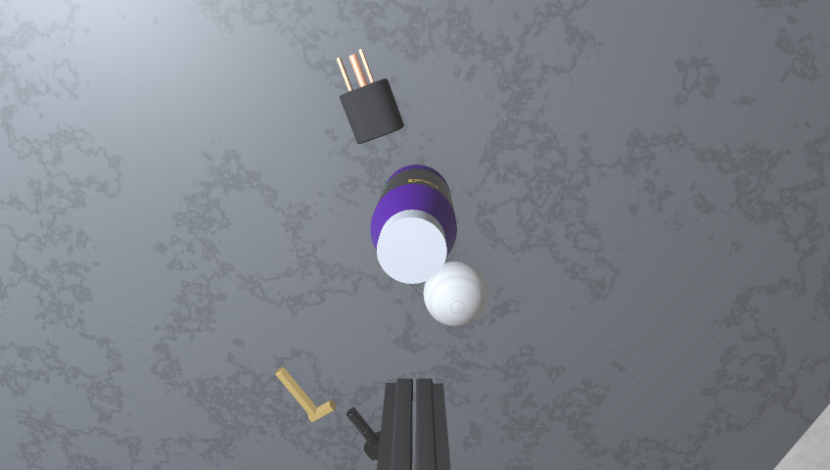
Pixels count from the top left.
Sideways and up-down adjustment to point the claw at the charger? Measure in cm. Answer in JSON. Positive means left and up. -> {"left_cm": 2.5, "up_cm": 9.4}
Check whether the bottle sits less than 20 cm away from the jaw tips. Answer in JSON. -> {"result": true}
Fingertips to the hex key, what's the distance? Measure in cm. Answer in JSON. -> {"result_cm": 19.7}
Quick one: fingertip distance to the bolt? Measure in cm. Answer in JSON. -> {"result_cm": 19.3}
to point at the point at (714, 184) how must the gripper move in left right and up down
Measure in cm. Answer in JSON. Count left and up as positive. -> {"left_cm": -18.2, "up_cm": 4.6}
how should the end effector move to reach the point at (318, 14), relative to itself
Measure in cm. Answer in JSON. Count left and up and forward as positive. -> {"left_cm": 5.4, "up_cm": 14.2, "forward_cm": 15.5}
The ball sits on which side of the fingers, left or right? Answer in JSON. -> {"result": "right"}
How far from the camera would you say the charger is? Measure in cm. Answer in JSON. -> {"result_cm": 26.2}
